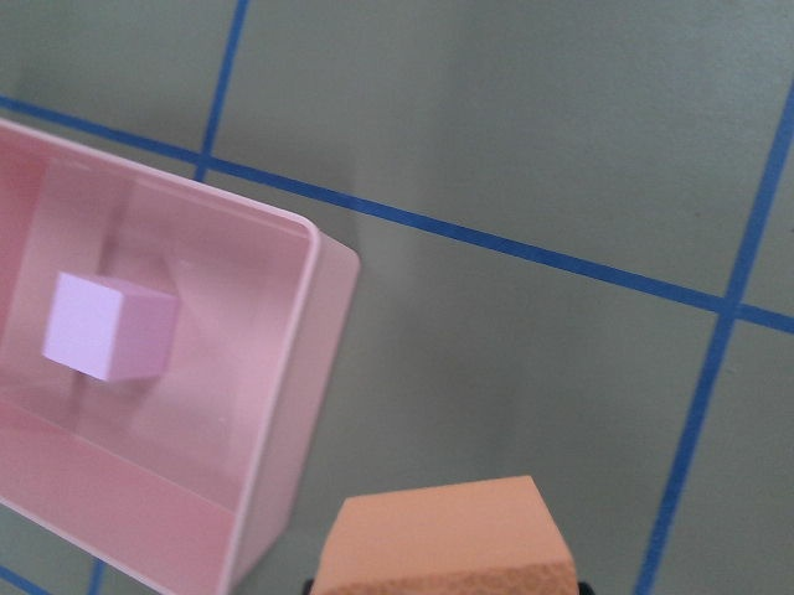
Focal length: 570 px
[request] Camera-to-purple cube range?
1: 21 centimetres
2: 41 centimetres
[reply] 2: 41 centimetres
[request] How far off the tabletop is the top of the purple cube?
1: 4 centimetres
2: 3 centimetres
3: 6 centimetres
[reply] 3: 6 centimetres
